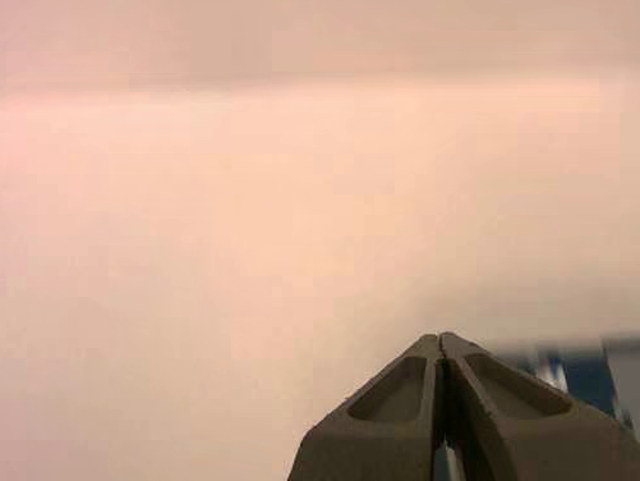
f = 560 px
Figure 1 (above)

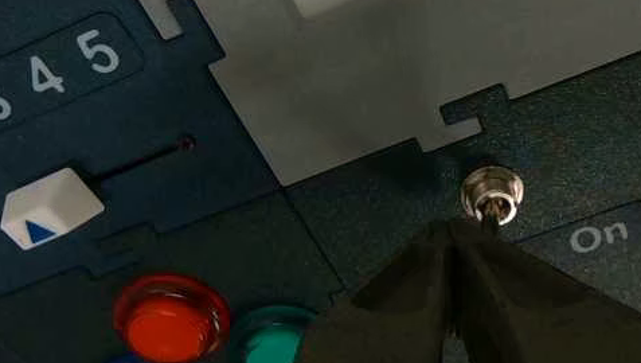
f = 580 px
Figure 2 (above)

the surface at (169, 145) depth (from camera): 14.8 cm
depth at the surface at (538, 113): 13.7 cm
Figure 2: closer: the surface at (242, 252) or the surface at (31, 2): the surface at (31, 2)
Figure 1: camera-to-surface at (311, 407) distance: 41.1 cm
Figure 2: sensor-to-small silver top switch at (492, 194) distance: 14.3 cm
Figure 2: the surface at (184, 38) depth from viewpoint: 13.3 cm
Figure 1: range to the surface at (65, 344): 45.3 cm
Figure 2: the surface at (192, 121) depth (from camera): 14.4 cm
